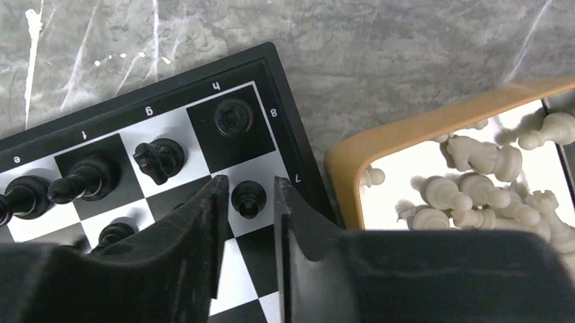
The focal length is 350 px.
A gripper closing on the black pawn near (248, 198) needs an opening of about 1.5 centimetres.
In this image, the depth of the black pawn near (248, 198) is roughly 15.7 centimetres.
